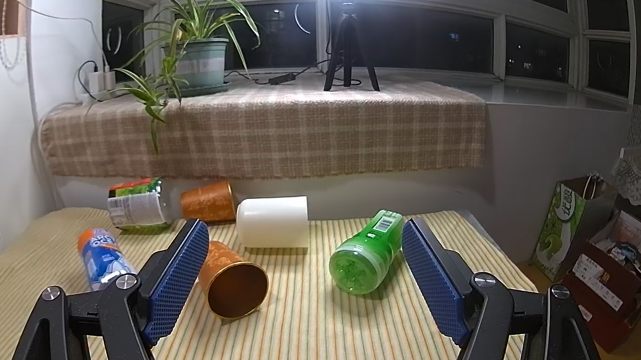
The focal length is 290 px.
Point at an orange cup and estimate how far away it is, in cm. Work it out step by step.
Pixel: (209, 203)
Endpoints: (204, 185), (210, 222)
Size in pixels = sqrt((210 - 204)^2 + (222 - 185)^2) = 37 px
True size: about 5.9 cm
Distance from the camera = focal length * true size / size in pixels = 290 * 5.9 / 37 = 46.2 cm
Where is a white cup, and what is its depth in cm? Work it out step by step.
Pixel: (267, 222)
Endpoints: (236, 225), (307, 221)
Size in pixels = sqrt((307 - 236)^2 + (225 - 221)^2) = 71 px
True size: about 9.4 cm
Distance from the camera = focal length * true size / size in pixels = 290 * 9.4 / 71 = 38.4 cm
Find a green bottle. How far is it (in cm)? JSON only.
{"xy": [359, 263], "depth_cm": 29.0}
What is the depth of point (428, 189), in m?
0.505
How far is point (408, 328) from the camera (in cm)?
24.7
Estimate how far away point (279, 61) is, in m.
1.182
